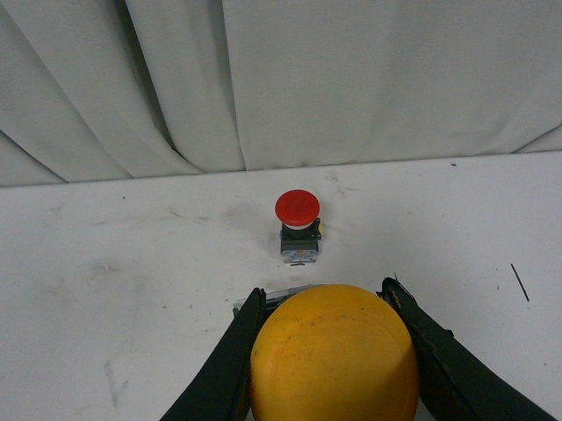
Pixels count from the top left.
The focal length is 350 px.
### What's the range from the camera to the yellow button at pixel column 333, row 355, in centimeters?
6.9 centimeters.

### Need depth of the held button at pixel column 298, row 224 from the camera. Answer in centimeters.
29.4 centimeters.

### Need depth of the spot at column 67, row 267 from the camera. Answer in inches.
14.4 inches.

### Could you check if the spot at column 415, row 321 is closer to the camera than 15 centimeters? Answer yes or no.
Yes.

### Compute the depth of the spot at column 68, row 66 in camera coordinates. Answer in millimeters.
271 millimeters.

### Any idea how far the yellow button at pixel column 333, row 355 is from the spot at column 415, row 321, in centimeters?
2.4 centimeters.

